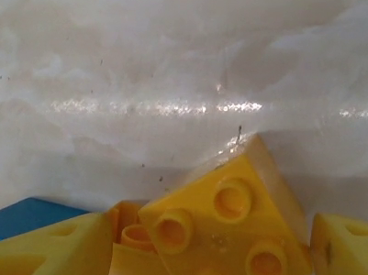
The sideways correction needed to align the end effector with the yellow studded brick at pixel (227, 233) is 0.4 cm to the right.
The distance between the camera and the yellow studded brick at pixel (227, 233) comes out to 9.1 cm.
